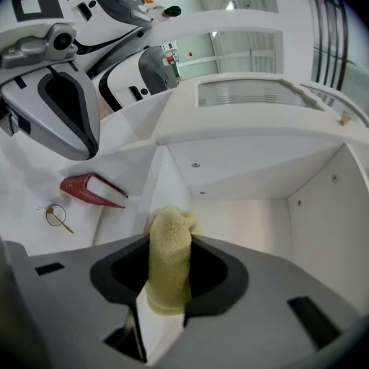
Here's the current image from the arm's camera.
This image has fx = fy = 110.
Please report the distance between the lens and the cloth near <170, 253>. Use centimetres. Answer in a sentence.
That's 7.2 cm.
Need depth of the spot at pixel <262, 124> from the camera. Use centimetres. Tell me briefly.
Roughly 10.5 cm from the viewpoint.
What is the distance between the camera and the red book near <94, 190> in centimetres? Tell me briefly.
About 25.3 cm.
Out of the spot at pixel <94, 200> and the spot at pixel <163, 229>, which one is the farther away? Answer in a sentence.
I think the spot at pixel <94, 200>.
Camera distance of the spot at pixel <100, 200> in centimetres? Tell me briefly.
Close to 30.6 cm.
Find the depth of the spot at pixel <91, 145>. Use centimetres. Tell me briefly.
Roughly 7.8 cm from the viewpoint.
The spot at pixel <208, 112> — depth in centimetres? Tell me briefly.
13.7 cm.
